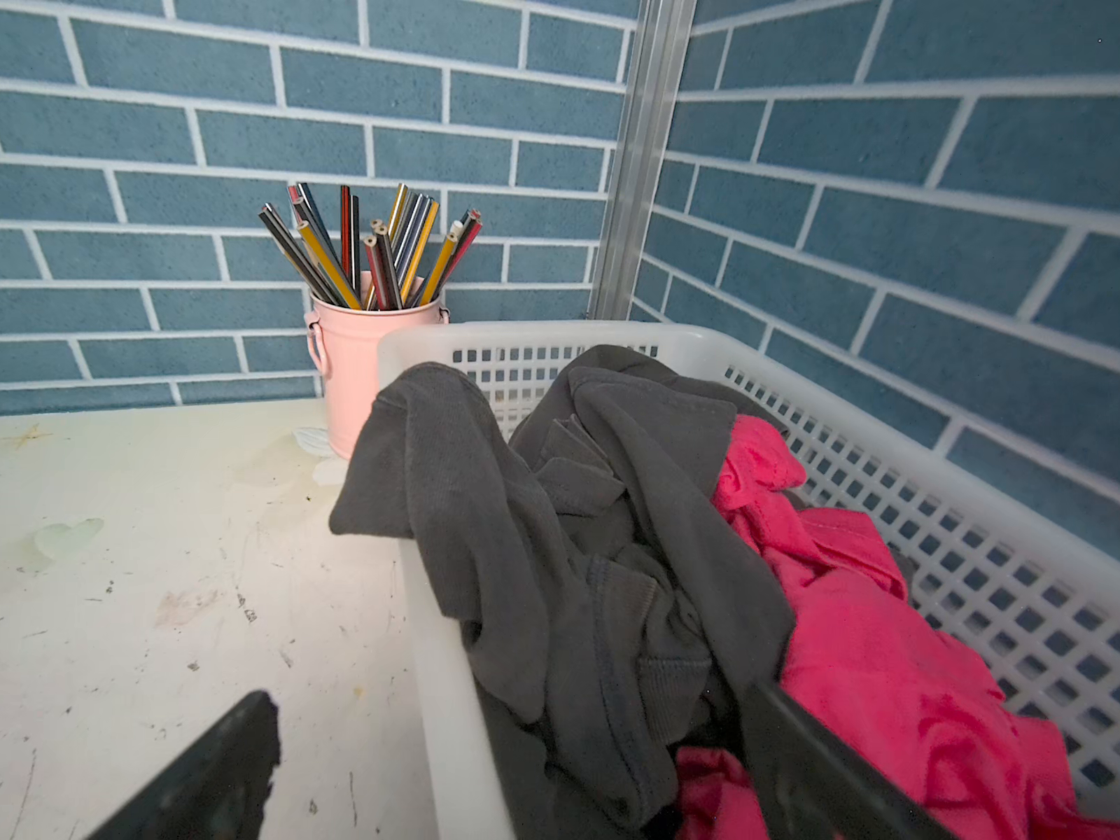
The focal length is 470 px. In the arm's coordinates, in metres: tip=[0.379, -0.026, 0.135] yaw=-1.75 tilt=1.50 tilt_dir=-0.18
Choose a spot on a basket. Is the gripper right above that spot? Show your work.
Basket: pixel (444, 726)
Where the gripper would land: (487, 787)
Gap right in the picture ≈ -0.011 m
Gap up in the picture ≈ 0.012 m
Picture right, in the arm's axes = (cos(yaw), sin(yaw)) = (cos(-1.75), sin(-1.75)) = (-0.178, -0.984)
Picture up, in the arm's axes = (-sin(yaw), cos(yaw)) = (0.984, -0.178)
Move = gap right × picture right + gap up × picture up = -0.011 × (-0.178, -0.984) + 0.012 × (0.984, -0.178) = (0.014, 0.009) m
New position = tip + move = (0.379, -0.026) + (0.014, 0.009) = (0.393, -0.017) m
Distance to move = √(0.014² + 0.009²) = 0.017 m
Lined up (within 0.02 m)? 0.017 < 0.02, so yes
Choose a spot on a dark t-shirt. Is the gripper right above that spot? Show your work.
Dark t-shirt: pixel (545, 546)
Where the gripper would land: (487, 787)
Gap right in the picture ≈ 0.019 m
Gap up in the picture ≈ 0.065 m
Picture right, in the arm's axes = (cos(yaw), sin(yaw)) = (cos(-1.75), sin(-1.75)) = (-0.178, -0.984)
Picture up, in the arm's axes = (-sin(yaw), cos(yaw)) = (0.984, -0.178)
Move = gap right × picture right + gap up × picture up = 0.019 × (-0.178, -0.984) + 0.065 × (0.984, -0.178) = (0.061, -0.030) m
New position = tip + move = (0.379, -0.026) + (0.061, -0.030) = (0.440, -0.056) m
Distance to move = √(0.061² + (-0.030)²) = 0.068 m
Lined up (within 0.02 m)? 0.068 ≥ 0.02, so no
